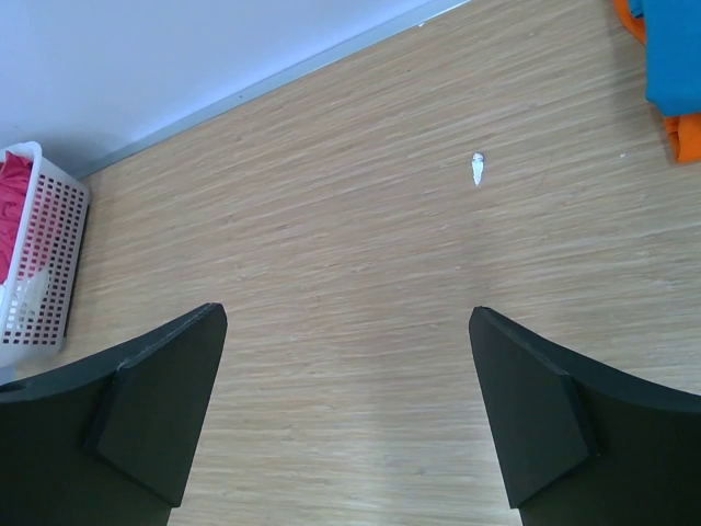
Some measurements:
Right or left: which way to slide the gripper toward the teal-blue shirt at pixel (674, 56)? right
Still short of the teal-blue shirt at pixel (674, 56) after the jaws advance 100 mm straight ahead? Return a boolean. true
